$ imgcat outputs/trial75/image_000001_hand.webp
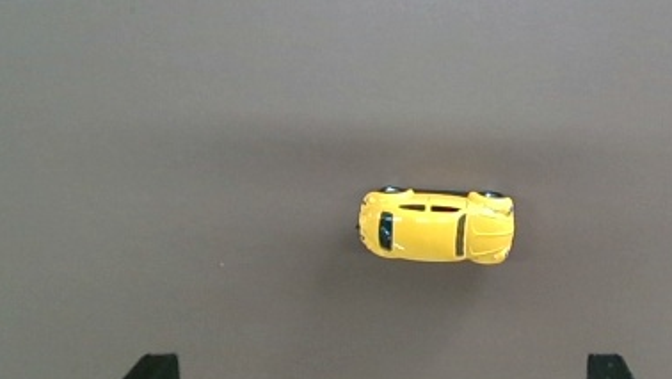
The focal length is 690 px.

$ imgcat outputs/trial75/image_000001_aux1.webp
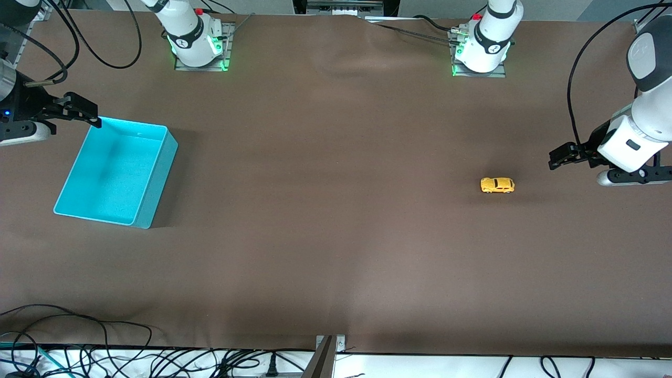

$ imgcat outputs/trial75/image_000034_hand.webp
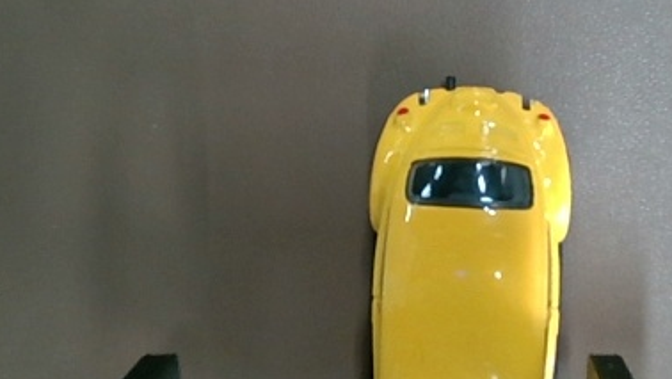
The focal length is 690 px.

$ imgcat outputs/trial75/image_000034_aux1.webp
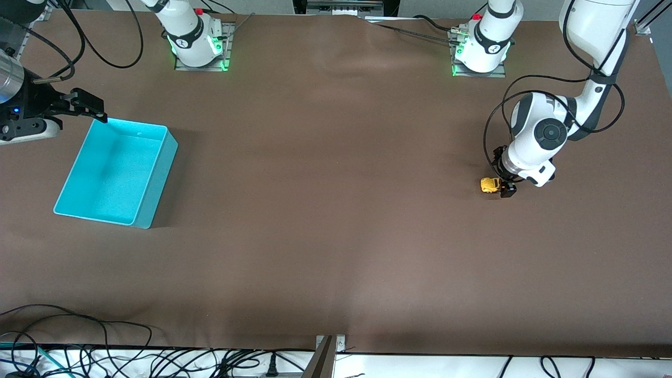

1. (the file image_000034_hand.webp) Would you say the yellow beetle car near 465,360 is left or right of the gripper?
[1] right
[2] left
[1] right
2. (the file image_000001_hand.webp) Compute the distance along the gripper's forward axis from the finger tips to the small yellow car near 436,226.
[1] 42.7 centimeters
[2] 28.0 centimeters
[2] 28.0 centimeters
